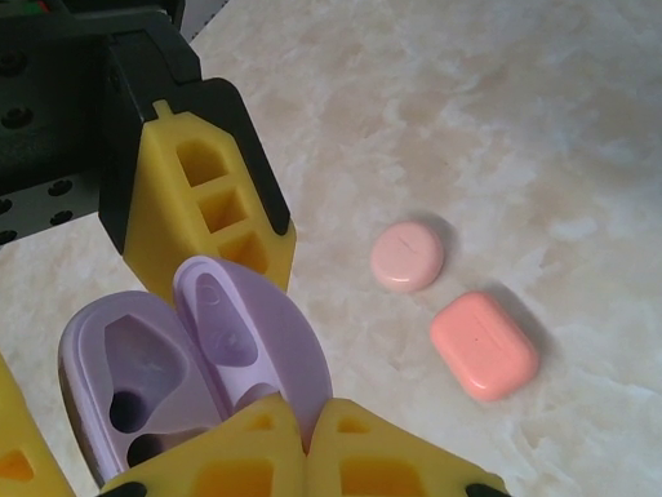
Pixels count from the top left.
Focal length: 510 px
How much distance separates the camera from pixel <256, 430>?
Answer:
7.9 cm
How much distance separates the camera from pixel <79, 422>?
Answer:
8.7 cm
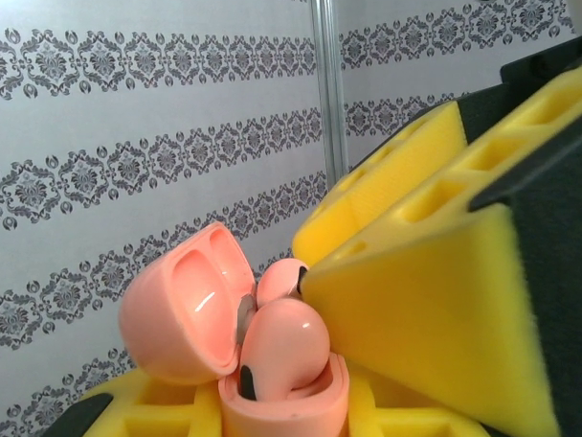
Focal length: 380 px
How much distance separates the camera from pixel <123, 371>?
Answer:
52.5 cm
How much distance separates the camera from pixel <312, 325>?
Answer:
6.1 cm
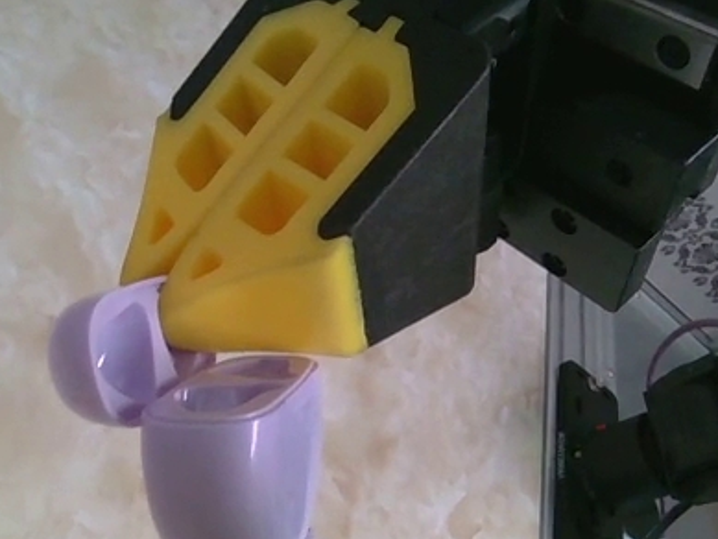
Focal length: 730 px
How much distance separates the camera from pixel <608, 85>?
Answer:
13.9 cm
How much distance separates the camera from pixel <52, 72>?
Answer:
42.2 cm
